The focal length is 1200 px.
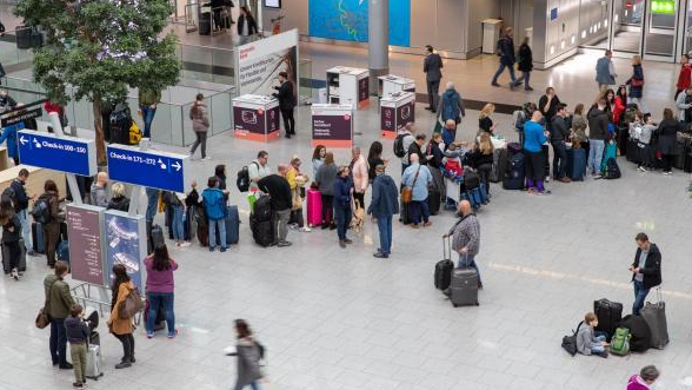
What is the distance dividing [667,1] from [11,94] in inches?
650

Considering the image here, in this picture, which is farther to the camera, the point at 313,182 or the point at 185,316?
the point at 313,182

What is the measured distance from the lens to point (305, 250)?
60.9 feet

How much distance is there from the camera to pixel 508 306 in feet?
54.2

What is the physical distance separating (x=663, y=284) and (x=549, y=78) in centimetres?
1324

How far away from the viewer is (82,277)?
16.4 m

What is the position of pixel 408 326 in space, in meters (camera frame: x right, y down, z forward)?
(0.83, 1.75, 15.93)

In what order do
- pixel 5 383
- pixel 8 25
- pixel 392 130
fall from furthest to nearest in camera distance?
1. pixel 8 25
2. pixel 392 130
3. pixel 5 383

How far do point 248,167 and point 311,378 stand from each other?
5.38m

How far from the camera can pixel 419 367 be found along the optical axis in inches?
584

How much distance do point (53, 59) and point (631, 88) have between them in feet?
40.3

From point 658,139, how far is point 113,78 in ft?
32.2

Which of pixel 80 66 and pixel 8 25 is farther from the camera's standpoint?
pixel 8 25

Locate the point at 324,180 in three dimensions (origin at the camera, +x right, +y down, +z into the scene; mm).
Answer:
(-344, -223, 18985)

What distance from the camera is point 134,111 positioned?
80.3 feet

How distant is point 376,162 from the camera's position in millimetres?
19498

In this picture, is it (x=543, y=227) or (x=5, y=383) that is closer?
(x=5, y=383)

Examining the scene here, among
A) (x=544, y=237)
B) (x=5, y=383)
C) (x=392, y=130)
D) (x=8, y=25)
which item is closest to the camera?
(x=5, y=383)

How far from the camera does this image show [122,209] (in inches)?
688

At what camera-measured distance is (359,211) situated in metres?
19.0

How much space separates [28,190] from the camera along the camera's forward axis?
20125 mm

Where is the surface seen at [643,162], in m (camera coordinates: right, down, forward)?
(5.46, -0.61, 22.09)

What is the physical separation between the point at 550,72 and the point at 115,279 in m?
17.9
